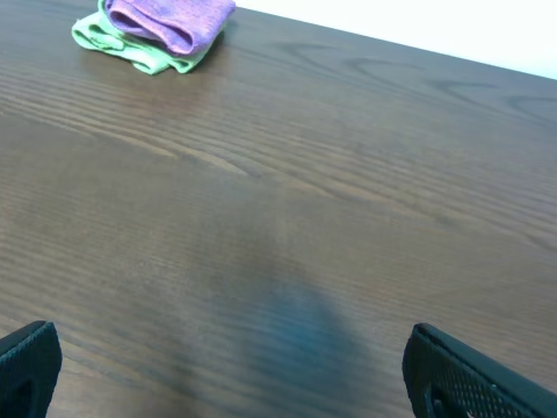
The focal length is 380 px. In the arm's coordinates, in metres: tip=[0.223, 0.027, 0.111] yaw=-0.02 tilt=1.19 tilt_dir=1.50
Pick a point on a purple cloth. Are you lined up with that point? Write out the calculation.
Purple cloth: at (178, 22)
Going straight down, the gripper lands: below the picture
Offset right in the picture ≈ -0.044 m
Offset up in the picture ≈ 0.345 m
Picture right, in the arm's axes = (cos(yaw), sin(yaw)) = (cos(-0.02), sin(-0.02)) = (1.000, -0.020)
Picture up, in the arm's axes = (-sin(yaw), cos(yaw)) = (0.020, 1.000)
Move = offset right × picture right + offset up × picture up = -0.044 × (1.000, -0.020) + 0.345 × (0.020, 1.000) = (-0.037, 0.346) m
Goal = tip + move = (0.223, 0.027) + (-0.037, 0.346) = (0.186, 0.373) m
Distance to move = √((-0.037)² + 0.346²) = 0.348 m
Lined up (within 0.02 m)? 0.348 ≥ 0.02, so no
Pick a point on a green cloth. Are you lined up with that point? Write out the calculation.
Green cloth: at (99, 36)
Going straight down, the gripper lands: below the picture
Offset right in the picture ≈ -0.127 m
Offset up in the picture ≈ 0.358 m
Picture right, in the arm's axes = (cos(yaw), sin(yaw)) = (cos(-0.02), sin(-0.02)) = (1.000, -0.020)
Picture up, in the arm's axes = (-sin(yaw), cos(yaw)) = (0.020, 1.000)
Move = offset right × picture right + offset up × picture up = -0.127 × (1.000, -0.020) + 0.358 × (0.020, 1.000) = (-0.120, 0.361) m
Goal = tip + move = (0.223, 0.027) + (-0.120, 0.361) = (0.103, 0.388) m
Distance to move = √((-0.120)² + 0.361²) = 0.380 m
Lined up (within 0.02 m)? 0.380 ≥ 0.02, so no
